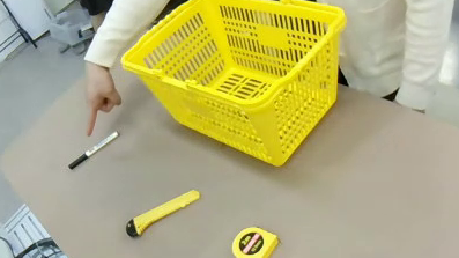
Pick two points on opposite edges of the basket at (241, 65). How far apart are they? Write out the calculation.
Real size ≈ 27.4 cm
Edges: (204, 133), (265, 0)
Size in the image = √((265 - 204)² + (133 - 0)²) = 146 px
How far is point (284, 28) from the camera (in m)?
0.736
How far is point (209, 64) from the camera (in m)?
0.891
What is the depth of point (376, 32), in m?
0.742
